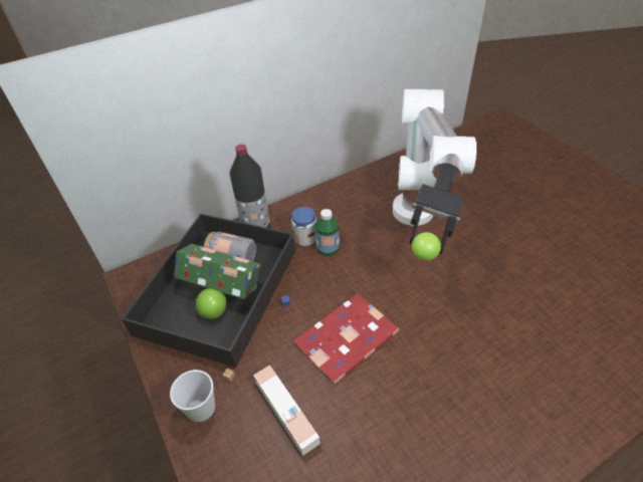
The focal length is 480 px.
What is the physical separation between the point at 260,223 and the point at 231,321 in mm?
312

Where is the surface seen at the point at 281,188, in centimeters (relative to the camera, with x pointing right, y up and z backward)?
(-15.2, 20.2, -185.3)

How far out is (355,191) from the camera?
1.606m

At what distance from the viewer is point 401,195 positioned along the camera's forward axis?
153.0 cm

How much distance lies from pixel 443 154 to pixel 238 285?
2.049ft

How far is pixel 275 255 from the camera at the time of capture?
4.645 ft

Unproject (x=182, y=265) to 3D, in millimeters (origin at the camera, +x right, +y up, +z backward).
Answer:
(-360, -64, -1249)

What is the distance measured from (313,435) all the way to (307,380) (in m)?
0.151

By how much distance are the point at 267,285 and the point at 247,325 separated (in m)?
0.126

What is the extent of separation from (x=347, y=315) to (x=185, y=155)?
2.451ft

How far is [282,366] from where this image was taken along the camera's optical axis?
45.96 inches

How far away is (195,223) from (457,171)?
0.755 metres

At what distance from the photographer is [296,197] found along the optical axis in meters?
1.597

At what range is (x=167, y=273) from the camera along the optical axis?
1336mm

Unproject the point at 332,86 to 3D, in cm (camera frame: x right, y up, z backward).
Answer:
(3.7, 53.7, -168.2)

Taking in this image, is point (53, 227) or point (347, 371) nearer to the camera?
point (347, 371)

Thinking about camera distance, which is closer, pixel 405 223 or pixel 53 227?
pixel 405 223

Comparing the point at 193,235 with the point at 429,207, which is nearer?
the point at 429,207

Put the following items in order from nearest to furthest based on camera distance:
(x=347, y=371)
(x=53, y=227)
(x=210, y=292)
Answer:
(x=347, y=371), (x=210, y=292), (x=53, y=227)

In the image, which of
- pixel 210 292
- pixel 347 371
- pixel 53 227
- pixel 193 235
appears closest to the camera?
pixel 347 371

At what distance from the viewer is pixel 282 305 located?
1292 mm

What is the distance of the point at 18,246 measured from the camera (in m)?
2.397

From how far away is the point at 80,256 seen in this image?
7.650 ft
